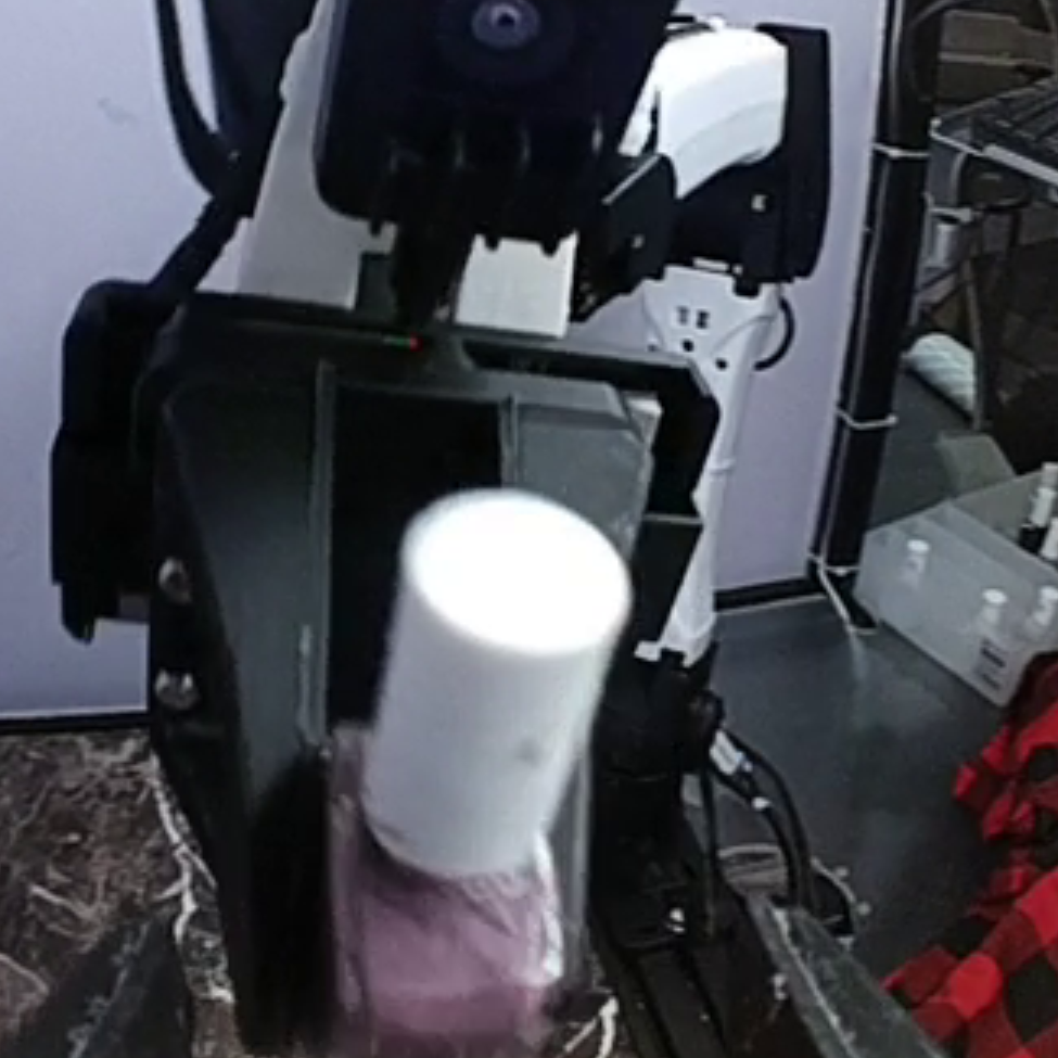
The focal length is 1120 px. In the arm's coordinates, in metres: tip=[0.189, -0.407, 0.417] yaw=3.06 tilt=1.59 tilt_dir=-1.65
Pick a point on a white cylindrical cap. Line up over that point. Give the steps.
White cylindrical cap: pixel (509, 620)
Going straight down, the gripper lands at: (463, 974)
Error right in the image ≈ 0.003 m
Error up in the image ≈ -0.003 m
Image right, in the arm's axes = (cos(yaw), sin(yaw)) = (cos(3.06), sin(3.06)) = (-0.997, 0.082)
Image up, in the arm's axes = (-sin(yaw), cos(yaw)) = (-0.082, -0.997)
Move = error right · image right + error up · image up = 0.003 · (-0.997, 0.082) + (-0.003) · (-0.082, -0.997) = (-0.003, 0.003) m
Target = tip + move = (0.189, -0.407) + (-0.003, 0.003) = (0.186, -0.404) m
Distance to move = √((-0.003)² + 0.003²) = 0.004 m
Lined up to begin with (within 0.02 m)? 0.004 < 0.02, so yes
